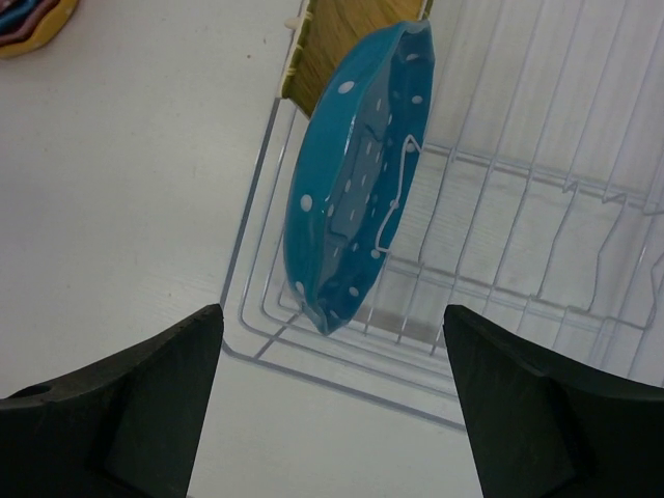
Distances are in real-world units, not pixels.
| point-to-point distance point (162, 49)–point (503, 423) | 42 centimetres |
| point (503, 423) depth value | 10 centimetres |
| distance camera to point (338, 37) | 24 centimetres |
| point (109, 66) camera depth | 39 centimetres |
